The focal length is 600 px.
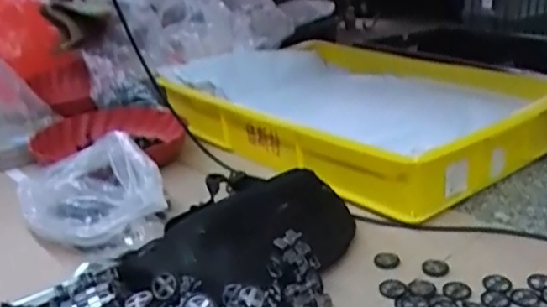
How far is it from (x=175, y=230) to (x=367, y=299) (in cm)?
20.6

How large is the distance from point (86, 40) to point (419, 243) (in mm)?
916

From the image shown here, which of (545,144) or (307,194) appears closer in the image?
(307,194)

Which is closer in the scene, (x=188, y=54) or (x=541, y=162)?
(x=541, y=162)

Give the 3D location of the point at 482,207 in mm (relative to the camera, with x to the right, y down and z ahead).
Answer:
(264, 68, 756)

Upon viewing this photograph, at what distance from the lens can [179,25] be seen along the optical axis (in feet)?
4.453

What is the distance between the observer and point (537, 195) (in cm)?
77.6

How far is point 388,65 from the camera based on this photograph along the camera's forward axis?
123.8 centimetres

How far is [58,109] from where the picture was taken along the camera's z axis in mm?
1136

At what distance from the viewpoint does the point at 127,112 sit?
1.074 m

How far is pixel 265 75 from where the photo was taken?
1144mm

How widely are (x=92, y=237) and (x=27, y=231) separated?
9.1 cm

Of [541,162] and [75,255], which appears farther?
[541,162]

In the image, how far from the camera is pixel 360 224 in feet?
2.375

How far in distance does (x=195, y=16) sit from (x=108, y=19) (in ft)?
0.654

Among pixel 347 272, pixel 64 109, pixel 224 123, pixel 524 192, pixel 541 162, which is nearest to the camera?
pixel 347 272

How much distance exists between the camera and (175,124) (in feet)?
3.472

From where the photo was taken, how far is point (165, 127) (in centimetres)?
106.2

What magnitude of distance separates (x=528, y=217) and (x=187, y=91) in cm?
57.3

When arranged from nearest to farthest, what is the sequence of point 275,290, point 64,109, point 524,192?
point 275,290
point 524,192
point 64,109

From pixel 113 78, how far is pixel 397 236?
783 mm

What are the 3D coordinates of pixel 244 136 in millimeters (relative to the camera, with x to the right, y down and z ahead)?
(-45, -27, 937)

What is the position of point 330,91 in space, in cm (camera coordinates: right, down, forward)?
(11.5, -12.6, 121.1)
